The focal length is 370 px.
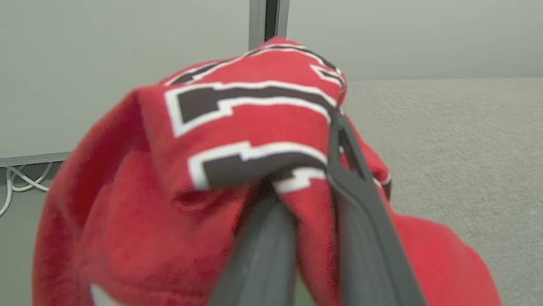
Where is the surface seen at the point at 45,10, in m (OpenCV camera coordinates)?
(-0.358, -0.226, 0.594)

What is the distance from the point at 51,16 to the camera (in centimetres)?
60.1

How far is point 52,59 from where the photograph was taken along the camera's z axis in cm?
64.3

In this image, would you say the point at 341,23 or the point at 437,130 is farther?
the point at 341,23

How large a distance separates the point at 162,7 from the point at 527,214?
606 mm

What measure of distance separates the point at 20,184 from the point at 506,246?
2.848ft

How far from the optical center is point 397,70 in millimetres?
806

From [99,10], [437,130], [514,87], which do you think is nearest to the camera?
[437,130]

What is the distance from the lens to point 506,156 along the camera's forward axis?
32.2 cm

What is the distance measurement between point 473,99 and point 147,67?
0.553m

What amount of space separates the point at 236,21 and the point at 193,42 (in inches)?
3.47

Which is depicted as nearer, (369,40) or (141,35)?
(141,35)

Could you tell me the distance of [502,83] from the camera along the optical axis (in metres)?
0.461

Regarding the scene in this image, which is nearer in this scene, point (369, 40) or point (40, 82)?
point (40, 82)

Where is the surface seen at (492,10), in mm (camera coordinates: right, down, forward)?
(509, -326, 749)

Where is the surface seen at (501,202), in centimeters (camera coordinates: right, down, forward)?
(18.4, 4.1, 27.7)

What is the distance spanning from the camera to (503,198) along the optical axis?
279mm

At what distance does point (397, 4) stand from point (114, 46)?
0.548 metres

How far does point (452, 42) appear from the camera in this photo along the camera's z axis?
786 millimetres

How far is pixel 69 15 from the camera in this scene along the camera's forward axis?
23.80 inches

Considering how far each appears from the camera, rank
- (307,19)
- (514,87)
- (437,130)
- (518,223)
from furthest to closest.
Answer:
(307,19) → (514,87) → (437,130) → (518,223)

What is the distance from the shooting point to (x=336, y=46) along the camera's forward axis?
0.738 m

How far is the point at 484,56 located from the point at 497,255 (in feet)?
2.514
